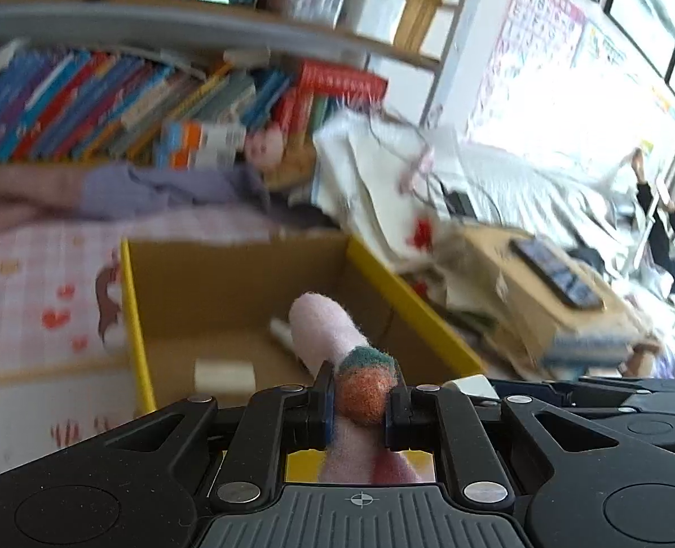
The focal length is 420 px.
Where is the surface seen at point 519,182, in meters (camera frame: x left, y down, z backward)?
(-0.579, -0.295, -1.241)

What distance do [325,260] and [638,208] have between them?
89.78 inches

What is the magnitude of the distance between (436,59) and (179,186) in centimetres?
54.5

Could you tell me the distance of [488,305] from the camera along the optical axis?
1.751 feet

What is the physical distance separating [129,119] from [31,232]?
0.26 m

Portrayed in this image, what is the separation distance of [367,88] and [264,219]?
0.39 metres

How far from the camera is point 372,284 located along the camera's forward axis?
0.40 metres

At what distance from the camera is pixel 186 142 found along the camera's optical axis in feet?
2.07

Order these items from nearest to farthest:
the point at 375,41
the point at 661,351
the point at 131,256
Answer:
the point at 131,256 < the point at 375,41 < the point at 661,351

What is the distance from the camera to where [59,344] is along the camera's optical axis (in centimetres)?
33.9

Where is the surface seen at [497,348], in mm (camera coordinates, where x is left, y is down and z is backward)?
(-205, 97, -513)

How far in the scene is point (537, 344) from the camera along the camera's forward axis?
44.8cm

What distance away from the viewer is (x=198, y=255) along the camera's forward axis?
0.36 meters

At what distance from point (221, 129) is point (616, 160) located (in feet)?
7.19

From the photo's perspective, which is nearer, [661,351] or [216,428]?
[216,428]

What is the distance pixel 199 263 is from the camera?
0.36m

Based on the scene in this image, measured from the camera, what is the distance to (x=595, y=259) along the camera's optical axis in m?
1.43

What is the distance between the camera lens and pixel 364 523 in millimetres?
54

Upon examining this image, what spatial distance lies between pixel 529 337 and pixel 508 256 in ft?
0.39

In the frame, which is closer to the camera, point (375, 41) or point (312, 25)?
point (312, 25)

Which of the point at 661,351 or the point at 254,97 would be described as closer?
the point at 254,97

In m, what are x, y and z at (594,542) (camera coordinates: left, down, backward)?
(-0.035, 0.038, -0.042)

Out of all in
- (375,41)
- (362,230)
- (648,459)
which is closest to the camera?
(648,459)
